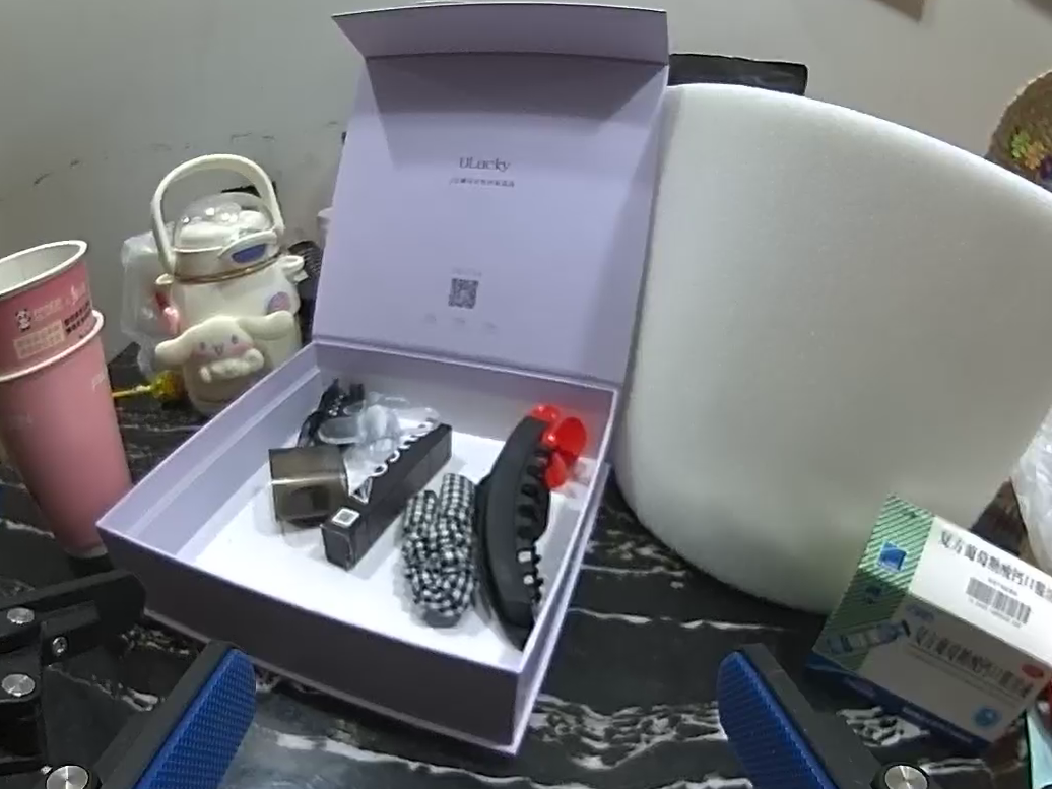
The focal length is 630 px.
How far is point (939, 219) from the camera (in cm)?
17.6
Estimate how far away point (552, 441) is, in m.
0.385
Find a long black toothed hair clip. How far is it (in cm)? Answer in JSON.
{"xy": [511, 533], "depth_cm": 30.5}
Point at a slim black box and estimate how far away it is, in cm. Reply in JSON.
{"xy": [388, 492], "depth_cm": 34.4}
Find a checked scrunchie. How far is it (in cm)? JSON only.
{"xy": [441, 553], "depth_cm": 29.9}
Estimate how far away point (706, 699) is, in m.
0.268
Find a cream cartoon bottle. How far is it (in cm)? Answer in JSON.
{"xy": [221, 284], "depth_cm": 37.9}
